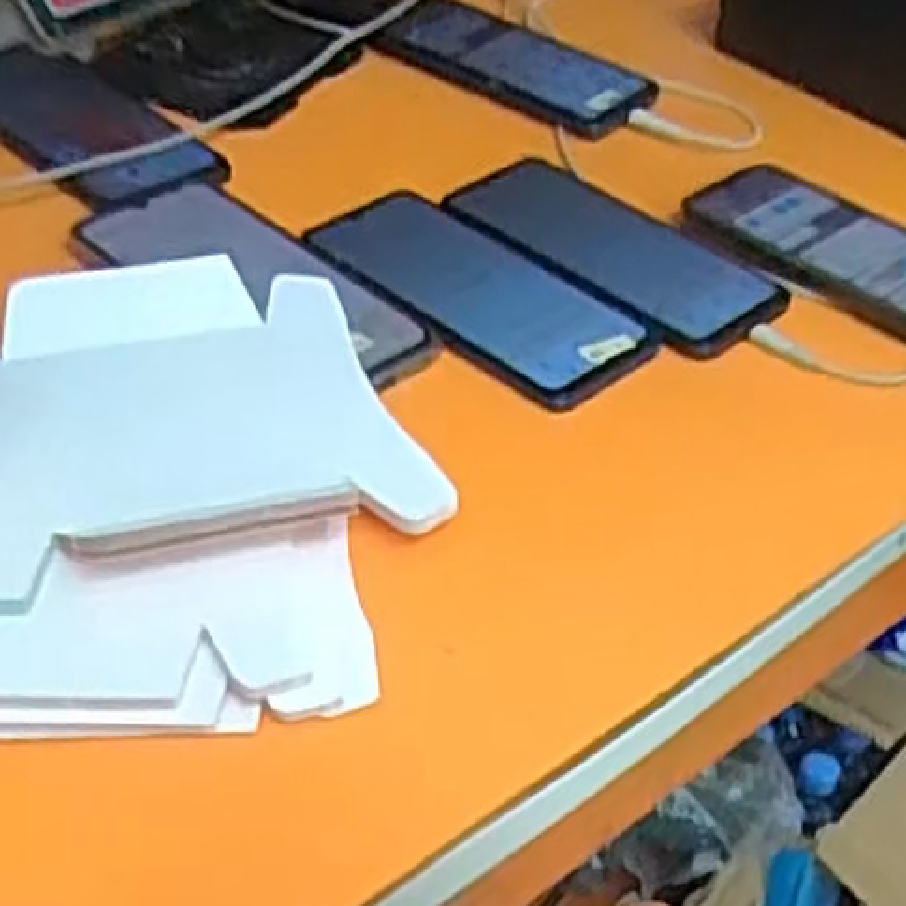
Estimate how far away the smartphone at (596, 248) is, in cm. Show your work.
Edges: (473, 182), (751, 328)
Actual size across the view ≈ 15.2 cm
Size in the image = √((751 - 473)² + (328 - 182)²) = 314 px
Focal length ≈ 1380 px
Distance = focal length · actual size / size in the image = 1380 · 15.2 / 314 = 66.8 cm
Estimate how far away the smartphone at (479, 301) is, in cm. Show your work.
Edges: (342, 215), (616, 379)
Actual size across the view ≈ 14.6 cm
Size in the image = √((616 - 342)² + (379 - 215)²) = 319 px
Distance = focal length · actual size / size in the image = 1380 · 14.6 / 319 = 63.2 cm
